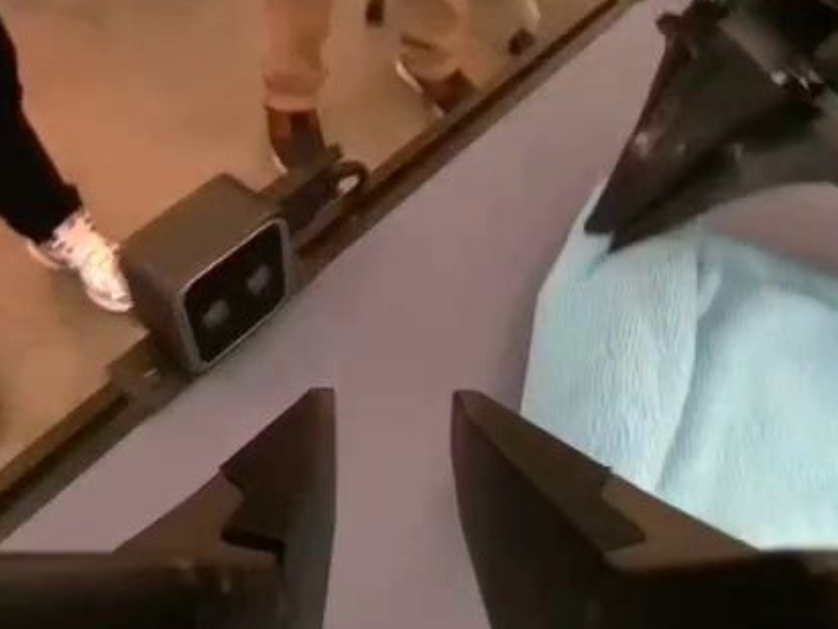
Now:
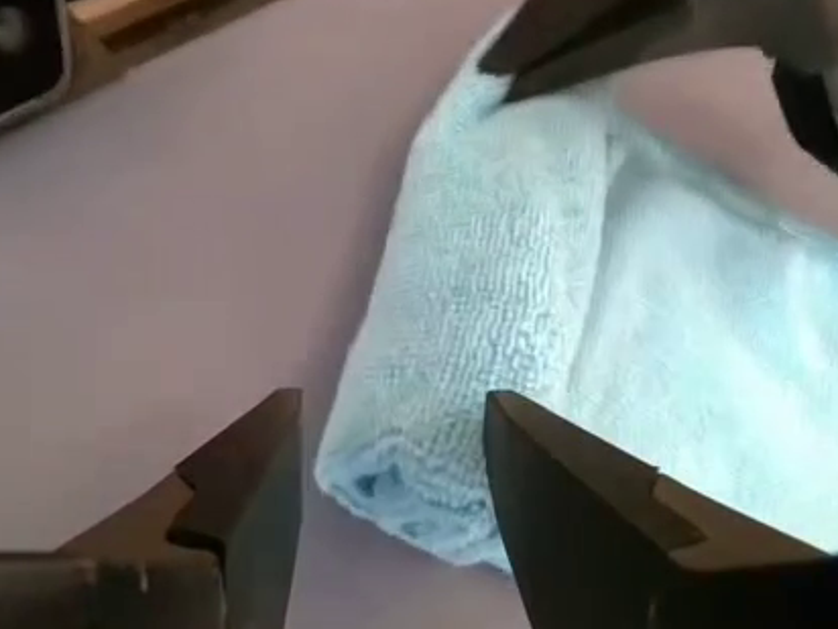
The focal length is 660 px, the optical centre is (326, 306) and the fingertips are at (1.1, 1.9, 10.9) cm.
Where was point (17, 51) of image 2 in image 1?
[264, 288]
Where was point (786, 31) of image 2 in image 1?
[818, 171]
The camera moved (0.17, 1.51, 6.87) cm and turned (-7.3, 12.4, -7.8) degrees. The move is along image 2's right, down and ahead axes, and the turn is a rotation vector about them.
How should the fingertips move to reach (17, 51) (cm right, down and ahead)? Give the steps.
Same point in image 1: (264, 288)
Lens distortion: small
Corrected for the turn = (264, 288) rotated by (7.3, -12.4, 7.8) degrees = (122, 181)
Parallax in y = 181 − 51 = 130 px
Pixels from centre = 181 − 306 = -125 px
Depth = (focal length × move down − pixels from centre × move ahead) / parallax = (660 × 1.51 − (-125) × 6.87) / 130 = (996.6 − (-858.75)) / 130 = 1855.35 / 130 = 14.3 cm
Right of the camera = (x − centre x) × depth / focal length = (17 − 326) × 14.3 / 660 = -6.7 cm
Down from the camera = (y − centre y) × depth / focal length = (51 − 306) × 14.3 / 660 = -5.5 cm
Offset = (right, down, depth) − fingertips = (-6.7, -5.5, 14.3) − (1.1, 1.9, 10.9) = (-7.8, -7.4, 3.4) cm
If I closed now, would that point be between the fingertips? no
